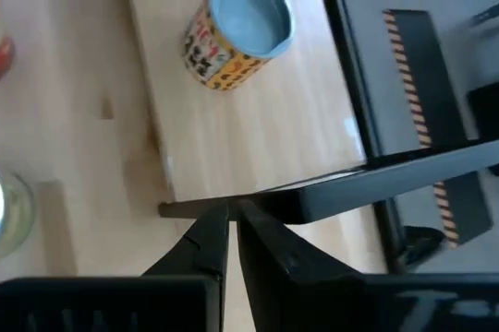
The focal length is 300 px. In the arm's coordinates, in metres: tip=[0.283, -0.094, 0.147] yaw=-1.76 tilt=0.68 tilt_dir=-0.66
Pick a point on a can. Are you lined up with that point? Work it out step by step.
Can: at (239, 33)
Where the gripper would land if lowered vertically: (157, 228)
Gap right in the picture ≈ 0.028 m
Gap up in the picture ≈ 0.123 m
Picture right, in the arm's axes = (cos(yaw), sin(yaw)) = (cos(-1.76), sin(-1.76)) = (-0.188, -0.982)
Picture up, in the arm's axes = (-sin(yaw), cos(yaw)) = (0.982, -0.188)
Move = gap right × picture right + gap up × picture up = 0.028 × (-0.188, -0.982) + 0.123 × (0.982, -0.188) = (0.116, -0.051) m
Target = tip + move = (0.283, -0.094) + (0.116, -0.051) = (0.399, -0.145) m
Distance to move = √(0.116² + (-0.051)²) = 0.127 m
Lined up (within 0.02 m)? 0.127 ≥ 0.02, so no
